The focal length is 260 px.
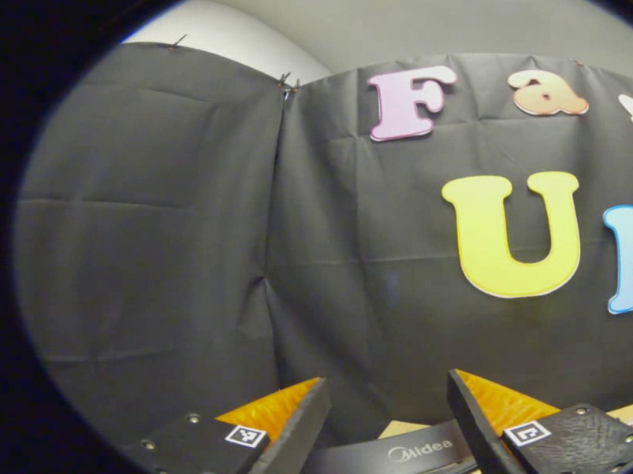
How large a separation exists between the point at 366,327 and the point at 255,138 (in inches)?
31.63

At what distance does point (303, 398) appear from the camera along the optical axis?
0.12 metres

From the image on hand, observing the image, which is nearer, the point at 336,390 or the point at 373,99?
the point at 336,390

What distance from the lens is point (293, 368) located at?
0.67 m

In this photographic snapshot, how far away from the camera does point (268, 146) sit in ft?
2.89

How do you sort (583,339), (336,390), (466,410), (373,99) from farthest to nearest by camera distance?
(373,99) → (336,390) → (583,339) → (466,410)

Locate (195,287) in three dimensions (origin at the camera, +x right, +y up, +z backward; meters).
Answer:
(-0.325, -0.137, -0.590)

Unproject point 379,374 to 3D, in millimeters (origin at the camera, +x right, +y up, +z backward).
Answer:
(148, -427, -577)

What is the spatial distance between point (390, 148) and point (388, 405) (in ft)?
2.85

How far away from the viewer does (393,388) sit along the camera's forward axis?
551mm

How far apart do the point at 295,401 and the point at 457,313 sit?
539mm

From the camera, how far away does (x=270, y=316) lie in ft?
2.33

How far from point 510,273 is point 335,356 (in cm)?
53.6

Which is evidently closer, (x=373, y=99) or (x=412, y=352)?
(x=412, y=352)

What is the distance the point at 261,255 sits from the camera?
2.498ft

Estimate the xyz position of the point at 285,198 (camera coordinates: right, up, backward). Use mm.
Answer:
(-105, 140, -814)

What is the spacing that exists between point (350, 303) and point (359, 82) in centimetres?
93.0

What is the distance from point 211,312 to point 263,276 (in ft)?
0.69

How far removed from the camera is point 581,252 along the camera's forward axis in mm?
348

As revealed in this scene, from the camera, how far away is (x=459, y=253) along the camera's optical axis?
537mm

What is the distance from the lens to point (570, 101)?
1.181 ft

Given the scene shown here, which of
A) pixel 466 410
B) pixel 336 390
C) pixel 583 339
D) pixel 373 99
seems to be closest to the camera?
pixel 466 410
